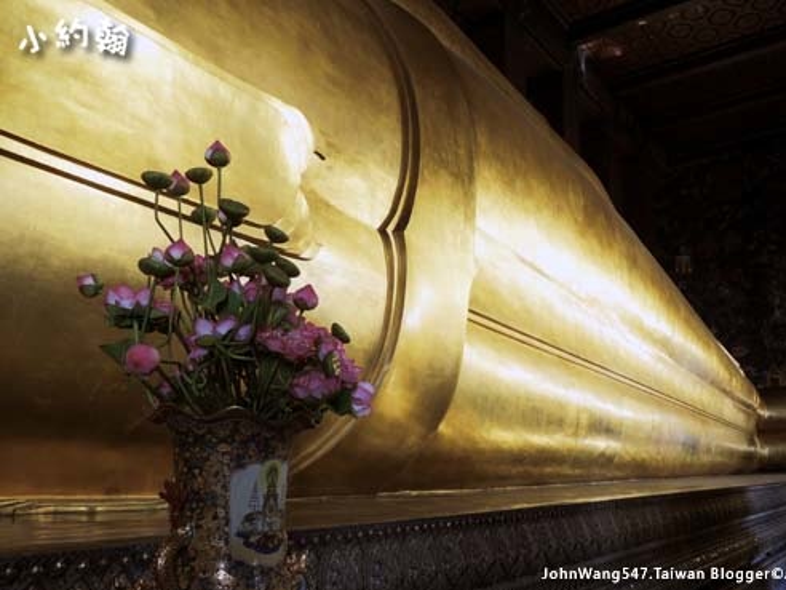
Along the viewing direction, how far away is the flower arrangement at <227, 317>? about 2.50 meters
The flower arrangement at <227, 317> and the pink lotus flower at <291, 341>: distance? about 0.17 meters
How long is the pink lotus flower at <291, 341>, measured along its longest visible side? about 0.15 meters
Length of the flower arrangement at <227, 317>? about 0.78 meters
At what distance from the camera does the pink lotus flower at <291, 341> appear? about 2.48 meters
